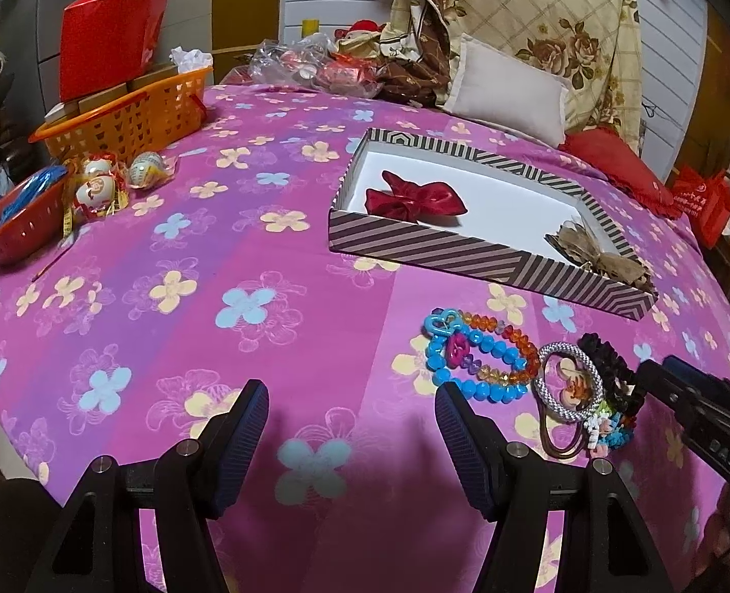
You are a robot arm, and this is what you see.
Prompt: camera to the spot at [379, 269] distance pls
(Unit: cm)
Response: roughly 23.4 centimetres

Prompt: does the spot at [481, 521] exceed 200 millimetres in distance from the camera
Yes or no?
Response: no

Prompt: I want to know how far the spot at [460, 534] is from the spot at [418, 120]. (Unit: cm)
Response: roughly 65.6 centimetres

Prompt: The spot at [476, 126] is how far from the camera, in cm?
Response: roughly 58.6 centimetres

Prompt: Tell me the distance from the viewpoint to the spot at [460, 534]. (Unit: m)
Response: roughly 0.114 metres

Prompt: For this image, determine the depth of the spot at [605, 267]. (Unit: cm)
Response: roughly 23.3 centimetres

